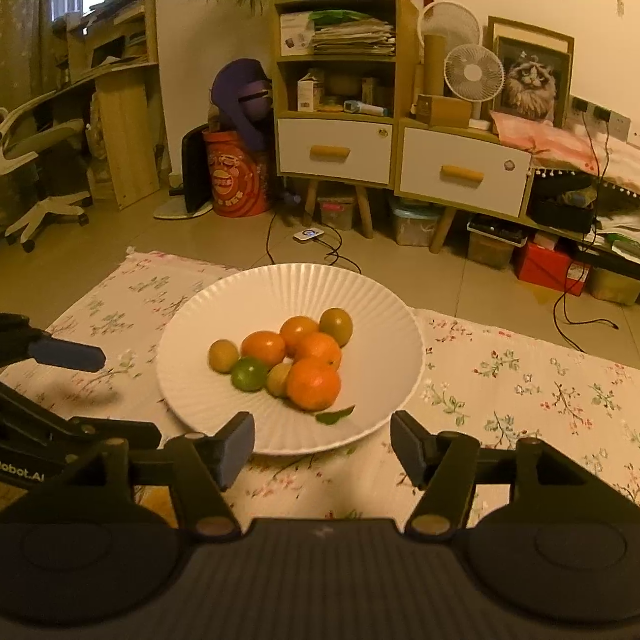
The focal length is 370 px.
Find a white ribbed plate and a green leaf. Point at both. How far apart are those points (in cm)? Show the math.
White ribbed plate: at (207, 325), depth ~ 31.8 cm
Green leaf: at (335, 416), depth ~ 24.1 cm
Offset across the image ~ 12.8 cm
Depth offset = 31.8 - 24.1 = 7.7 cm
Straight-line distance = sqrt(offset across the image**2 + depth offset**2) = sqrt(12.8**2 + 7.7**2) = 14.9 cm
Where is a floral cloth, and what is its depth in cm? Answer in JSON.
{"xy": [547, 394], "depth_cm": 28.5}
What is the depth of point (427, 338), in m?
0.337
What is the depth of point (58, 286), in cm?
106.1
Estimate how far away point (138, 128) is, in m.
1.442
